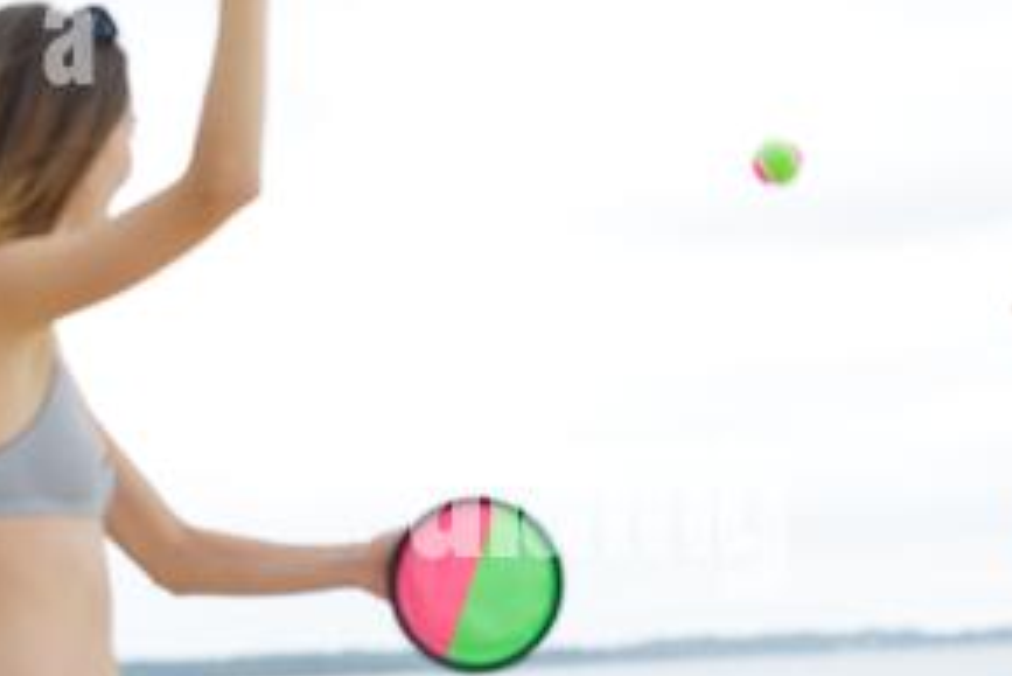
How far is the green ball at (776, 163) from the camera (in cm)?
789.3
